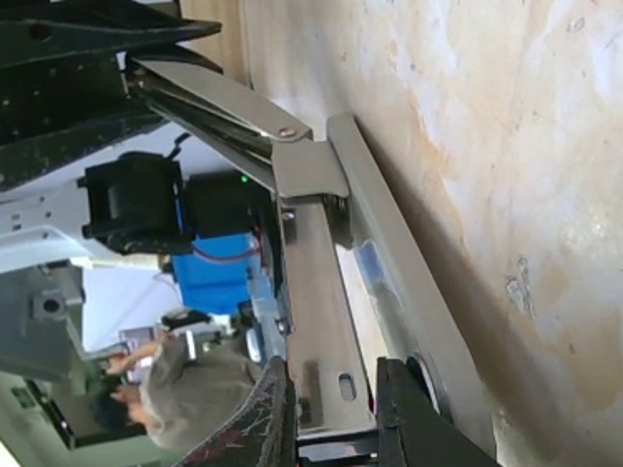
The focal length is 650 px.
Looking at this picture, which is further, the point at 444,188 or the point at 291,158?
the point at 291,158

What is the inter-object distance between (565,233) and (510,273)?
2.3cm

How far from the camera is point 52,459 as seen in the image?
5.542 m

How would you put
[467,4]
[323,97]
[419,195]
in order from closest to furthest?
[467,4] → [419,195] → [323,97]

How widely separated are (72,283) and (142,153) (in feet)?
1.937

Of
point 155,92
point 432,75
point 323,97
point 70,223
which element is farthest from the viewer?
point 70,223

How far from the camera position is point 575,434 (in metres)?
0.105

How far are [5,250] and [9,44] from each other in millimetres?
328

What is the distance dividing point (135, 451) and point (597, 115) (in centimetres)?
600.3

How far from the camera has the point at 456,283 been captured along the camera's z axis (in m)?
0.153

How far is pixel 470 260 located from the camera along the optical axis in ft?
0.463

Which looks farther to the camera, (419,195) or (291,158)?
(291,158)

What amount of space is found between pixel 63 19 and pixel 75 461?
591.5 cm

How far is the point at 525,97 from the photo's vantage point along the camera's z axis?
0.108 metres

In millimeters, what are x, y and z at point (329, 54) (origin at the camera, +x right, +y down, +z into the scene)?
(8, -69, 258)

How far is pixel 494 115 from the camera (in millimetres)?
120

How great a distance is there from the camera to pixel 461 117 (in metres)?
0.136

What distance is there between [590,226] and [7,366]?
1.059m

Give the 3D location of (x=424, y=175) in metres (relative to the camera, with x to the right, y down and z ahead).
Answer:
(0.029, -0.015, 0.166)

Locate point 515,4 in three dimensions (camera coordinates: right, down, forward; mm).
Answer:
(34, -38, 107)

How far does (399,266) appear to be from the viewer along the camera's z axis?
0.520ft

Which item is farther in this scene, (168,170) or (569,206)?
(168,170)

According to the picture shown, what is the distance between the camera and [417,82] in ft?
0.527
